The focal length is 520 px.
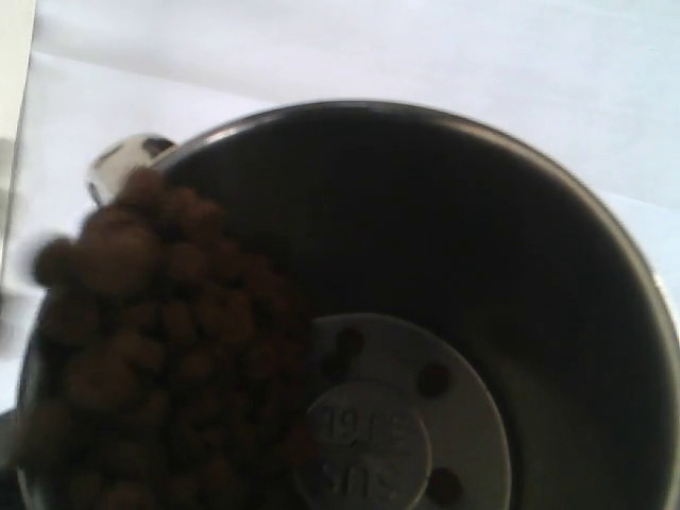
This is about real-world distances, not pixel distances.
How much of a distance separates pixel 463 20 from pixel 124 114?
356mm

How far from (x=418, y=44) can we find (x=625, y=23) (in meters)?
0.211

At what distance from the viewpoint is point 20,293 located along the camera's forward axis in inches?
20.69

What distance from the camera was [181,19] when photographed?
528mm

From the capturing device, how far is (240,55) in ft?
1.758

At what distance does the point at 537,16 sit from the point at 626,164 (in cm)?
17.6

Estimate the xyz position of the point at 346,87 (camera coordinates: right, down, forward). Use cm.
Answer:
(0.8, -15.4, 54.6)

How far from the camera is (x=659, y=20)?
538mm

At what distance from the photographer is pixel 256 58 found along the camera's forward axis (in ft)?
1.764

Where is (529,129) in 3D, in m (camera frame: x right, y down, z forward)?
(0.197, -0.110, 0.545)

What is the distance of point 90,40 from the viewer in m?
0.521

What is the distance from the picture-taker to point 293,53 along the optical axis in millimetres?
540

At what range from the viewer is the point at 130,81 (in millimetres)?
527

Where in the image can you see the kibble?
(160,352)

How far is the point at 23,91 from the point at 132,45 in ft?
0.370
